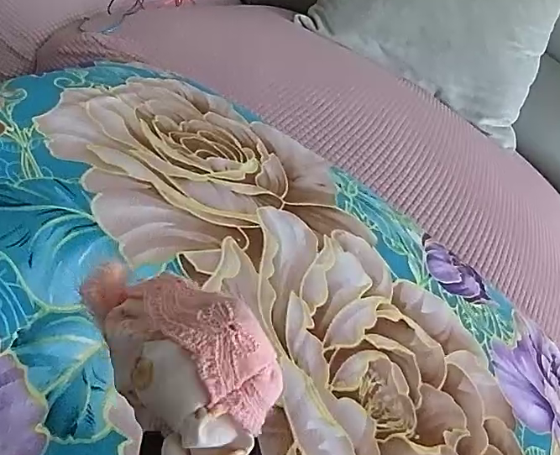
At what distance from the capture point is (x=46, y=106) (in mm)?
329

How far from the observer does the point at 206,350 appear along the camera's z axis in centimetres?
9.5

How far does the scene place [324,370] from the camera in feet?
0.867

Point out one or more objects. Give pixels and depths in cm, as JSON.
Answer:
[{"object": "pink cover", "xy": [362, 91], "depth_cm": 64.6}]

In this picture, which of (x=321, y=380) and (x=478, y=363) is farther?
(x=478, y=363)

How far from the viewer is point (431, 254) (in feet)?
1.347

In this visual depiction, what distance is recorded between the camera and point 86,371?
0.204 meters

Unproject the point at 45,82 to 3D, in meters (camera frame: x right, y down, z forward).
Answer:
(-0.174, -0.118, 0.359)

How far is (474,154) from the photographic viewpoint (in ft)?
2.193

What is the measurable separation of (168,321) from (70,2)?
0.654 m

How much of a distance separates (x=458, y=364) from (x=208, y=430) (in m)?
0.278

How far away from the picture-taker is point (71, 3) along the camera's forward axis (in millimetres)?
605

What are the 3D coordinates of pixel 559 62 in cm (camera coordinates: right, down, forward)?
(56.9, -34.9, 89.7)

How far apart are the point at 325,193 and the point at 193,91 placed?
0.151m

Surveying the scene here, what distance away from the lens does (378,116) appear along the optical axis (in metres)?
0.600

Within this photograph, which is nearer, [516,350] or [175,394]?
[175,394]

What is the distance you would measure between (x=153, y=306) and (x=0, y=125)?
0.840ft

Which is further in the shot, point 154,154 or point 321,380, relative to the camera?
point 154,154
